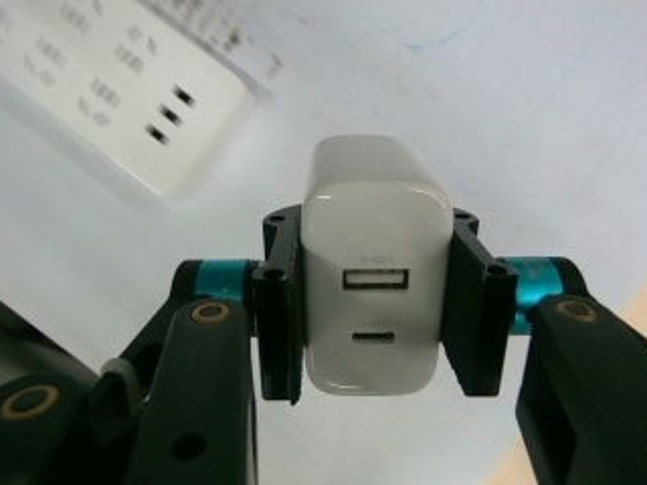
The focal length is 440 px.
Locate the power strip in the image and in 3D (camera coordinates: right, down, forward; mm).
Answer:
(87, 85), at (-141, -94, 262)

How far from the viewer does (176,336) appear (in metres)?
0.067

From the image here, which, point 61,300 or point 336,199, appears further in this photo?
point 61,300

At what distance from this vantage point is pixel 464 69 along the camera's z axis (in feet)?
0.910

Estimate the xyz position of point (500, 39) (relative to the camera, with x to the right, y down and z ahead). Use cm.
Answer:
(11.2, -12.8, 27.6)

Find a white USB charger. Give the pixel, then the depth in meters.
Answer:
(375, 267), 0.097 meters

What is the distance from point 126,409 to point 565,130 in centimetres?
29.2

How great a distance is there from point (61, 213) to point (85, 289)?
0.179ft

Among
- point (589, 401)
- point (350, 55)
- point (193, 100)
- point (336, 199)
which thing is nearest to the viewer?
point (589, 401)

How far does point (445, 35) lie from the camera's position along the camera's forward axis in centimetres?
27.7

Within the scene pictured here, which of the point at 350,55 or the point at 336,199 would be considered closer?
the point at 336,199

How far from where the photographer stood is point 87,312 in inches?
11.69

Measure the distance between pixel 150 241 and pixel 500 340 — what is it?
256mm

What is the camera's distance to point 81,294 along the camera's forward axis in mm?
297

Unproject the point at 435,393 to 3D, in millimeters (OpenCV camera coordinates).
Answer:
(73, 98, 287)

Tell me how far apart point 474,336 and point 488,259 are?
0.015m

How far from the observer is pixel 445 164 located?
280 millimetres

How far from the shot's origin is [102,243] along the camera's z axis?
0.294 meters

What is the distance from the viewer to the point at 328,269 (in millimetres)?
97
